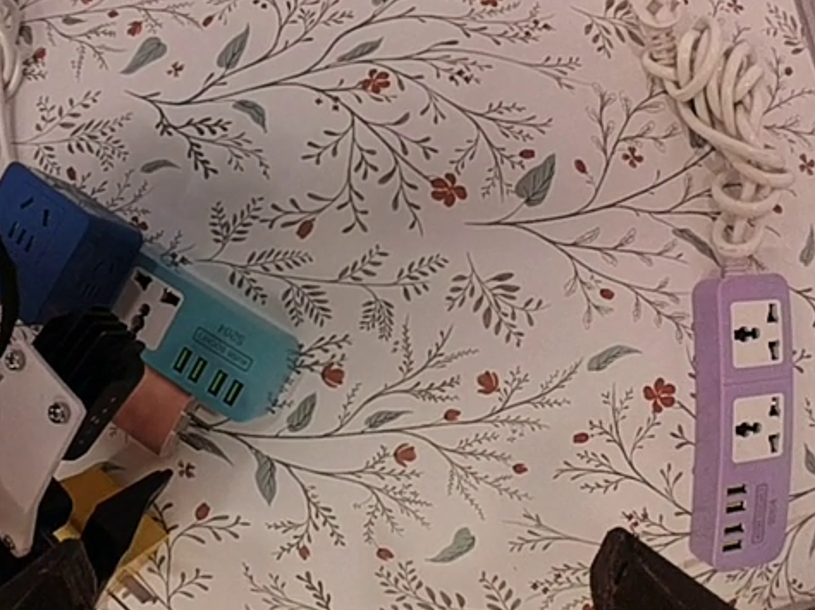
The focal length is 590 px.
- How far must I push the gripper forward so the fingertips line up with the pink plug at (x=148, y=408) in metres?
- 0.172 metres
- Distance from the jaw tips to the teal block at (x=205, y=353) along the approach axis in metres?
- 0.181 metres
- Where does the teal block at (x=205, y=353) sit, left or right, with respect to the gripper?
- left
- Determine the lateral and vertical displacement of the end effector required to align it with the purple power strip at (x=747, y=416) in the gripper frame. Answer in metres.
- right: 0.210 metres and down: 0.081 metres
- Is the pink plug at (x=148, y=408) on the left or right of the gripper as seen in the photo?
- left
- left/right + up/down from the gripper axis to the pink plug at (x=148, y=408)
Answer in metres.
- left: 0.098 metres and down: 0.097 metres
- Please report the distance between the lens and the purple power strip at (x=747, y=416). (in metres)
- 0.244 metres
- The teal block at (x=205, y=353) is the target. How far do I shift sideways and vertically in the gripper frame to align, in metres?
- left: 0.065 metres and down: 0.068 metres
